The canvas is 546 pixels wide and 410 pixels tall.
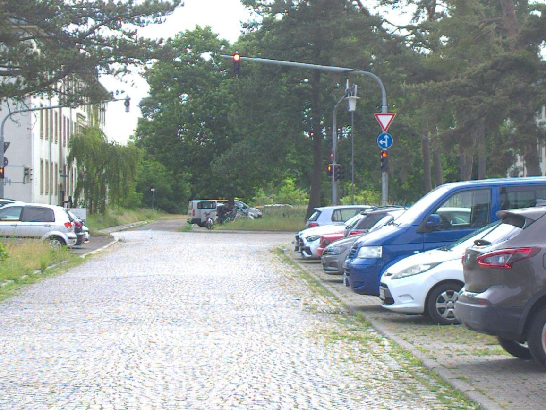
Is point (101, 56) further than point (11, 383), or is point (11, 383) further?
point (101, 56)

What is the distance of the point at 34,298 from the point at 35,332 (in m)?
7.24

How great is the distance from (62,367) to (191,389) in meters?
2.11

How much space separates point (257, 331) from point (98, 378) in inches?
242

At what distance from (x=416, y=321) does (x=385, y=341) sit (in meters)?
3.27

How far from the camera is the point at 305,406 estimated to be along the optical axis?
40.3 ft

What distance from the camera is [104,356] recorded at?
15888 mm

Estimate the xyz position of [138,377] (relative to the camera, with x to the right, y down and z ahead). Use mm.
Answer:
(-1170, 1483, 14032)

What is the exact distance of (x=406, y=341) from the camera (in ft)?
62.5

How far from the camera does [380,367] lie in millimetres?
16026

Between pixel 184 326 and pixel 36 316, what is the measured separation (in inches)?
105

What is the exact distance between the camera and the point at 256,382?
544 inches

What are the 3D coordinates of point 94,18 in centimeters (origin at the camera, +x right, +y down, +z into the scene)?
(-758, -784, 6855)

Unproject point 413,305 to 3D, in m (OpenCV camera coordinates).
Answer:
(1.88, 1.34, 21.68)

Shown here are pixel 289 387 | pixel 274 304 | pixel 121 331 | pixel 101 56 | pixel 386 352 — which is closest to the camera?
pixel 289 387

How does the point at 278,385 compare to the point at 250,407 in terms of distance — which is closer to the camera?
the point at 250,407

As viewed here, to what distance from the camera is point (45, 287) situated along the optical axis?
97.7 ft

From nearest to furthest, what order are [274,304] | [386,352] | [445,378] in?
[445,378] → [386,352] → [274,304]

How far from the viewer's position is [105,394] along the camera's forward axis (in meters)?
12.8

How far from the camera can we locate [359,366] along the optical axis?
15732 mm

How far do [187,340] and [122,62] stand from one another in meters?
48.0

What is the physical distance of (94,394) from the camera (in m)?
12.9
